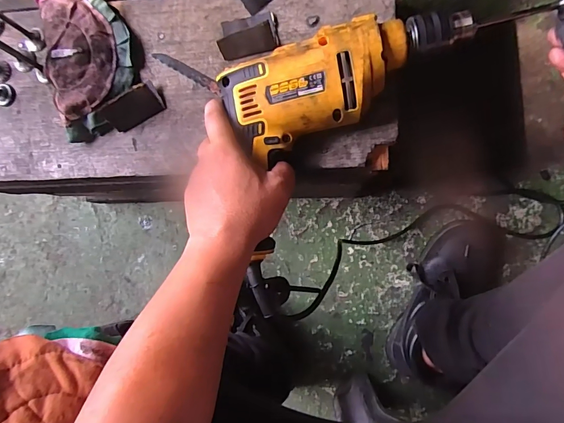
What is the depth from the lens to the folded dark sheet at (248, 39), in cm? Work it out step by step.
Edges: (217, 43), (277, 29)
True size parallel to the image plane ≈ 6.6 cm
Size in the image = √((277 - 217)² + (43 - 29)²) = 62 px
Focal length ≈ 370 px
Distance = focal length × true size / size in the image = 370 × 6.6 / 62 = 39.4 cm
